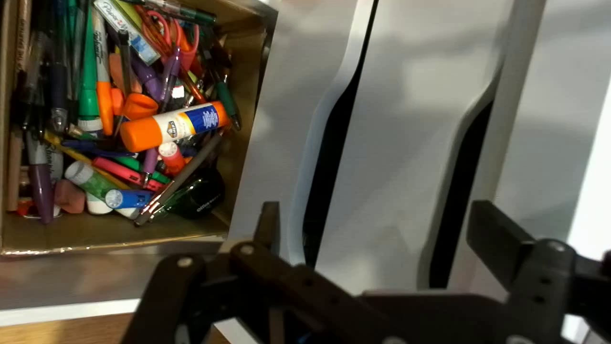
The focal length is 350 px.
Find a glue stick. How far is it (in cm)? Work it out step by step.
Pixel: (176, 125)
Edge pixels: (122, 137), (228, 115)
Span in pixels = √((228 - 122)² + (137 - 115)²) = 108 px
True span ≈ 10.3 cm
Distance = focal length · true span / span in pixels = 350 · 10.3 / 108 = 33.4 cm
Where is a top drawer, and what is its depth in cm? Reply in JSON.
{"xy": [396, 119], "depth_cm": 23.9}
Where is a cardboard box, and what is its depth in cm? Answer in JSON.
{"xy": [119, 238], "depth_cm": 31.6}
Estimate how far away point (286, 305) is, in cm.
9.0
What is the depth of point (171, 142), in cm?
33.6
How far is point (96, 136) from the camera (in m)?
0.32
